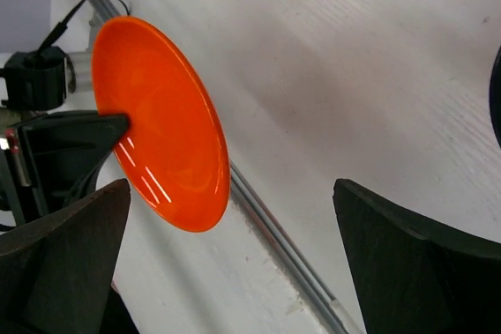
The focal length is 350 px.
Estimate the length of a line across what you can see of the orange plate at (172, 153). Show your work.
Actual size ≈ 13.9 cm
Edge pixels: (120, 17), (203, 230)
Size in the image = sqrt((203 - 120)^2 + (230 - 17)^2) = 229 px
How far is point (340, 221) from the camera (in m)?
0.138
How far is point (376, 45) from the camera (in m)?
0.261
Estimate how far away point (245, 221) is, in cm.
42.2
